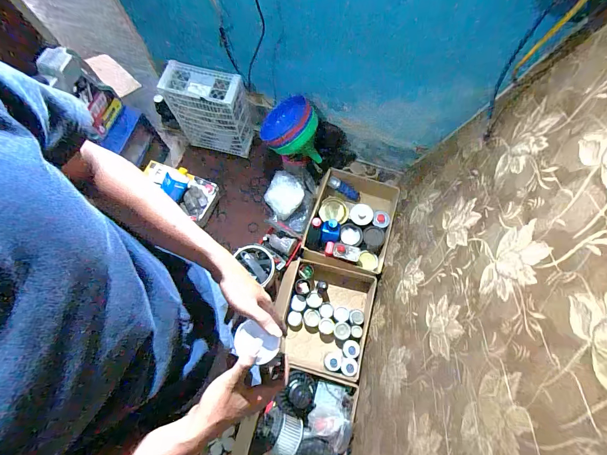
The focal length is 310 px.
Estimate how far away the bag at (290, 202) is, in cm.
147.6
